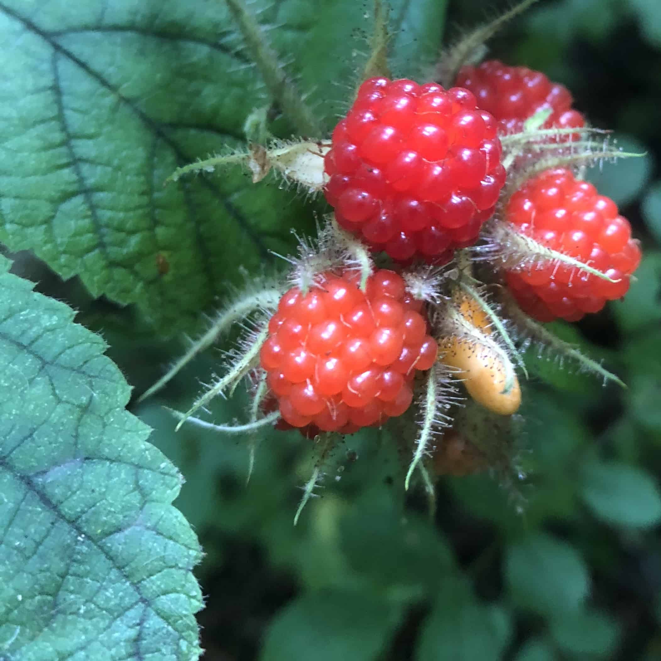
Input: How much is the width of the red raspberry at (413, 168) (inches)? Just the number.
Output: 0.5
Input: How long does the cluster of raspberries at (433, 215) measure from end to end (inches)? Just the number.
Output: 1.3
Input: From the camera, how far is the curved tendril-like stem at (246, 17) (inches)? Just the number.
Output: 4.0
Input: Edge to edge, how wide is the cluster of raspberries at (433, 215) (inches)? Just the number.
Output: 0.9
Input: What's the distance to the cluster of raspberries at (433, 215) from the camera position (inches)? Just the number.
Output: 3.5
